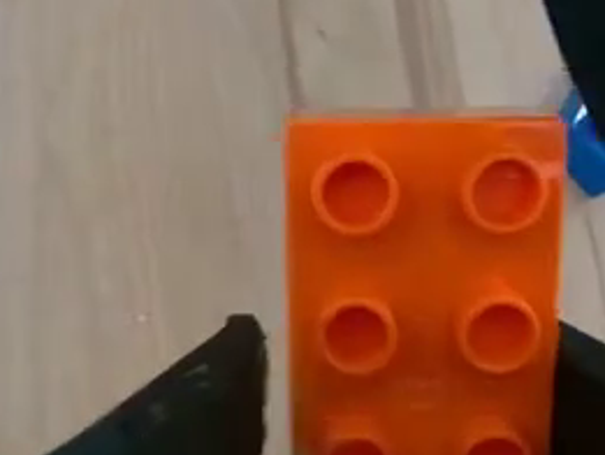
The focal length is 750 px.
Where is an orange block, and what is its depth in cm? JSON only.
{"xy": [423, 193], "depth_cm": 8.3}
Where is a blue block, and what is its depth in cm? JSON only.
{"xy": [603, 163], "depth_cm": 28.3}
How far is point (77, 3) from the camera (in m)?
0.23
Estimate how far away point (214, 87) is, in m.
0.24
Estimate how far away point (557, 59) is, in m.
0.31
